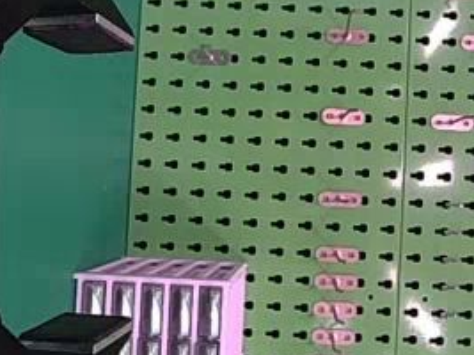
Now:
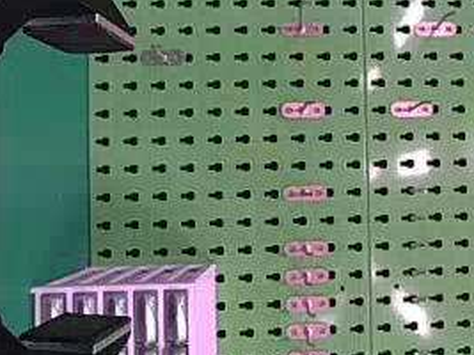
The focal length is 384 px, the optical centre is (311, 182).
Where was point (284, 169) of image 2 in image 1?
[321, 174]
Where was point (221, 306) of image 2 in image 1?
[249, 305]
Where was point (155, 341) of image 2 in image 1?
[188, 335]
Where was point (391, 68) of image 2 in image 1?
[434, 80]
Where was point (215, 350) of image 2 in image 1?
[241, 349]
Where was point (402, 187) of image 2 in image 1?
[437, 200]
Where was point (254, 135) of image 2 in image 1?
[293, 139]
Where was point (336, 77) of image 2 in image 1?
[378, 86]
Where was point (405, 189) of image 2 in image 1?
[441, 202]
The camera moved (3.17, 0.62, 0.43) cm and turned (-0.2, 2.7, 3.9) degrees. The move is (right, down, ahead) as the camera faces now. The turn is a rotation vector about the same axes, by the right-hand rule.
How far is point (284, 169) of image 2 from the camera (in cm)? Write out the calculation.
In image 1: (321, 174)
Lens distortion: small
Without the rotation = (321, 174) rotated by (0.2, -2.7, -3.9) degrees = (302, 173)
Parallax in x = 302 - 284 = 18 px
Pixels from centre = 302 - 311 = -9 px
Depth = (focal length * move right - pixels from centre * move ahead) / parallax = (384 * 3.17 - (-9) * 0.43) / 18 = (1217.28 - (-3.87)) / 18 = 1221.15 / 18 = 67.8 cm
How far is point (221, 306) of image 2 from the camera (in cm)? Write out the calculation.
In image 1: (249, 305)
Lens distortion: small
Without the rotation = (249, 305) rotated by (0.2, -2.7, -3.9) degrees = (239, 309)
Parallax in x = 239 - 221 = 18 px
Pixels from centre = 239 - 311 = -72 px
Depth = (focal length * move right - pixels from centre * move ahead) / parallax = (384 * 3.17 - (-72) * 0.43) / 18 = (1217.28 - (-30.96)) / 18 = 1248.24 / 18 = 69.3 cm
